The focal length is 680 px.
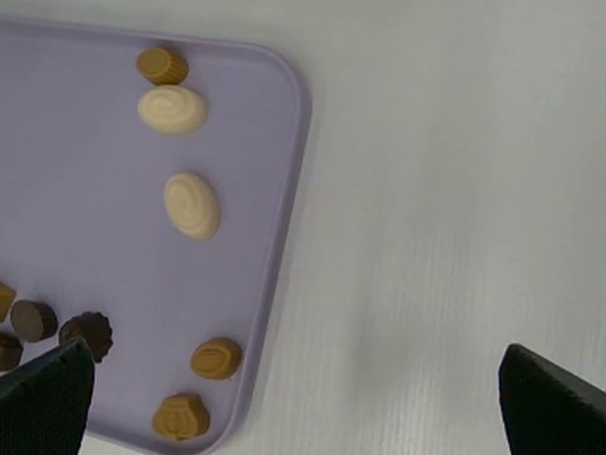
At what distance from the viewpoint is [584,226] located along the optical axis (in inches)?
12.18

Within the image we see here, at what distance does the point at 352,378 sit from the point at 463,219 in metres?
0.10

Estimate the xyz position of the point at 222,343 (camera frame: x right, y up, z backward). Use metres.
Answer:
(-0.041, -0.059, -0.339)

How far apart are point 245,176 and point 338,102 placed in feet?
0.20

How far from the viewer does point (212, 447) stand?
0.33m

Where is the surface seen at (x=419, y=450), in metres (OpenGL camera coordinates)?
(0.056, -0.107, -0.317)

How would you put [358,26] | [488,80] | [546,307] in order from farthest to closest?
1. [358,26]
2. [488,80]
3. [546,307]

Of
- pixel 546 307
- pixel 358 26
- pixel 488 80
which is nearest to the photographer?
pixel 546 307

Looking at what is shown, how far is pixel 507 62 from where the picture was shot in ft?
1.08

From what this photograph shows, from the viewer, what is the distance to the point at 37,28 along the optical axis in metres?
0.41

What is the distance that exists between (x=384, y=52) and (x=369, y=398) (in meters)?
0.17

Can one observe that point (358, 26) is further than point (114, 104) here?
No

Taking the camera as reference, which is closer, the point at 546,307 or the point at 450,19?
the point at 546,307

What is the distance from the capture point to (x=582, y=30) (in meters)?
0.32

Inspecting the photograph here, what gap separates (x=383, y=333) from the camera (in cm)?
32.9

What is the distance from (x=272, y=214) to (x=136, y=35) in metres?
0.13

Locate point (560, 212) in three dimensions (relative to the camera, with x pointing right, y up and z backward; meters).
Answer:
(0.120, 0.007, -0.313)

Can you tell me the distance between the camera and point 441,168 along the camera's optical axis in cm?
33.1

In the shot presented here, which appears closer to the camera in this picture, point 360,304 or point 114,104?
point 360,304

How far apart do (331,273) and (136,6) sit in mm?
191

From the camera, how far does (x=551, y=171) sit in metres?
0.32

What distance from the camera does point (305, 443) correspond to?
13.11 inches

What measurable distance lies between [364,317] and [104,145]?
0.580 feet
